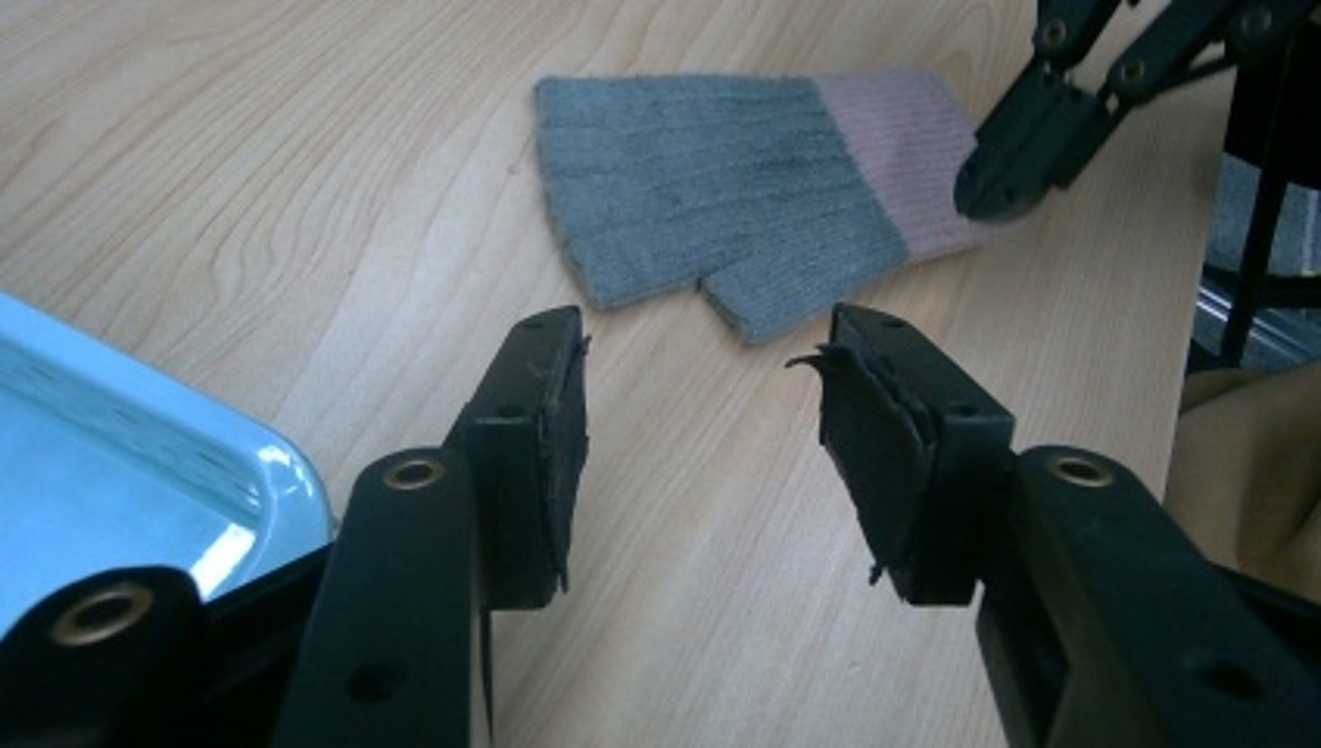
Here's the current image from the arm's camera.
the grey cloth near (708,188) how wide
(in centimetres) Approx. 11.5 centimetres
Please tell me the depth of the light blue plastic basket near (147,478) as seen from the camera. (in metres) Approx. 0.163 metres
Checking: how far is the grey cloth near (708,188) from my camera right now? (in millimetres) Approx. 227 millimetres
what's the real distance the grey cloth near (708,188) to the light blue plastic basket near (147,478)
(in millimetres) Approx. 178 millimetres
